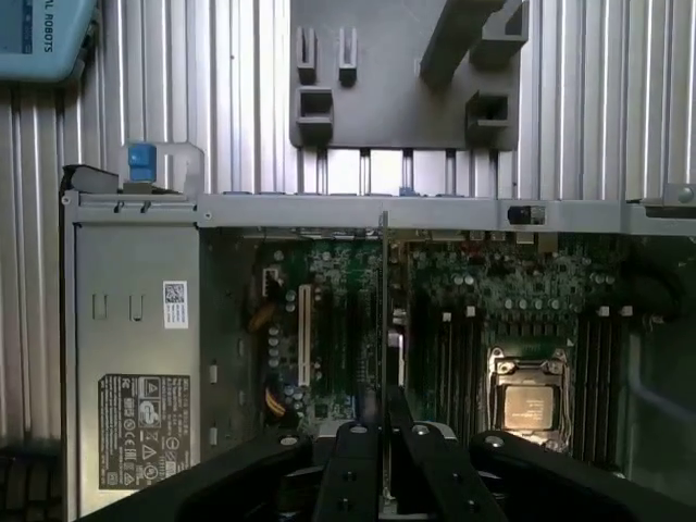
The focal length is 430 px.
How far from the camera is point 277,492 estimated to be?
9.6 cm

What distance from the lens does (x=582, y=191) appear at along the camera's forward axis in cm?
39.4

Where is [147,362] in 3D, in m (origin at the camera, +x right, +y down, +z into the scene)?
(-0.108, 0.052, 0.229)

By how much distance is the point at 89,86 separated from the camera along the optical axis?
0.39 m

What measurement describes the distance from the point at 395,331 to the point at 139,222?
222 mm

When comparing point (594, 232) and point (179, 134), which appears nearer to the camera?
point (594, 232)

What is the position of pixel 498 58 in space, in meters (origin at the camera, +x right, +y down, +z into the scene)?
(0.133, -0.183, 0.373)

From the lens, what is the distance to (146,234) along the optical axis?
226 mm

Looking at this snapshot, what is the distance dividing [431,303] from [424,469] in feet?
0.96

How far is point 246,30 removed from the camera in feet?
1.26

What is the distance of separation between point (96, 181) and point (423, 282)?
0.26 meters

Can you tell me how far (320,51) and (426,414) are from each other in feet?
1.10

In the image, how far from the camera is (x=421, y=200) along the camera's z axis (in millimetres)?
223

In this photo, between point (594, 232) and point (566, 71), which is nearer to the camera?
point (594, 232)

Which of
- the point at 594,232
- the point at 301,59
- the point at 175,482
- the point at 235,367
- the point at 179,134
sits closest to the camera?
the point at 175,482

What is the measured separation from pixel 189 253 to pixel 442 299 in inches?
8.94

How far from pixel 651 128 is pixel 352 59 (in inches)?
11.19

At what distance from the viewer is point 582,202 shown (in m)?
0.22

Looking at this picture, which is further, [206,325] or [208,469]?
[206,325]

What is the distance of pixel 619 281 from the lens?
37.7cm

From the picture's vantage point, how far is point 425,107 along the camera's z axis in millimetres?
384

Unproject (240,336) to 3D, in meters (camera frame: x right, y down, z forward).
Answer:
(-0.080, 0.053, 0.321)

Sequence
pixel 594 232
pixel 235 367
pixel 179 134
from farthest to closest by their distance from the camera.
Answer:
pixel 179 134
pixel 235 367
pixel 594 232
